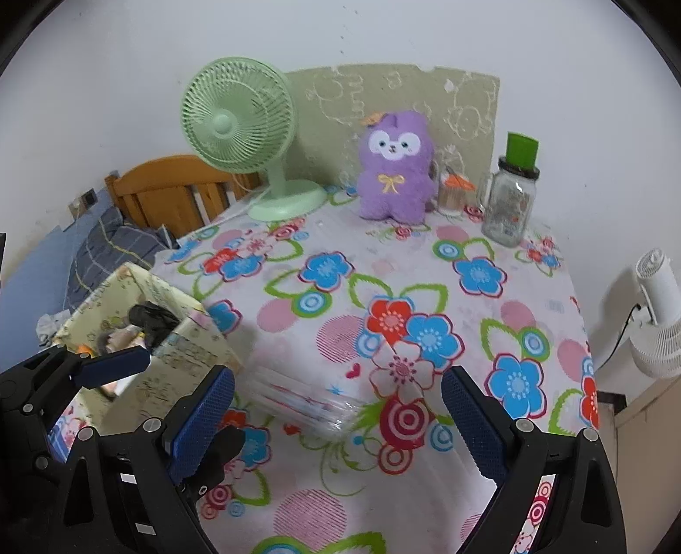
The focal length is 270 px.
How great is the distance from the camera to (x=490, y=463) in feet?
0.195

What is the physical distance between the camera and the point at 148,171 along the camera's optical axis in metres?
0.755

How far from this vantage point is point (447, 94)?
391 mm

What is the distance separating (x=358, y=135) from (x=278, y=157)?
202mm

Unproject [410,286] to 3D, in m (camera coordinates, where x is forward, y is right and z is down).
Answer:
(0.341, 0.092, 0.012)

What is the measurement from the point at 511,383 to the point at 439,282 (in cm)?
16.5

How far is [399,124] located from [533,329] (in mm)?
406

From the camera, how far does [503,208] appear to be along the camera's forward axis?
0.363 m

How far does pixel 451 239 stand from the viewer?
41.6 cm

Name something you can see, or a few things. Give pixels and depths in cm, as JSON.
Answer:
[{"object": "bed headboard", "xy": [165, 191], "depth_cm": 79.4}, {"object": "bench", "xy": [426, 274], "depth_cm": 35.6}]

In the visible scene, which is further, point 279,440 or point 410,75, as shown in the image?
point 410,75

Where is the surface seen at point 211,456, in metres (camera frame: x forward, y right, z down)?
(0.083, -0.054, 0.073)

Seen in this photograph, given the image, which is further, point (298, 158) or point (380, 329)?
point (298, 158)

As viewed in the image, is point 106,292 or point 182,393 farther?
point 106,292

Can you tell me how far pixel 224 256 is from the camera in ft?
1.418

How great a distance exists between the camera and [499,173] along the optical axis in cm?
35.2

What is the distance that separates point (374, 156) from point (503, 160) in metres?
0.221

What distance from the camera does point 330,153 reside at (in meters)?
0.567
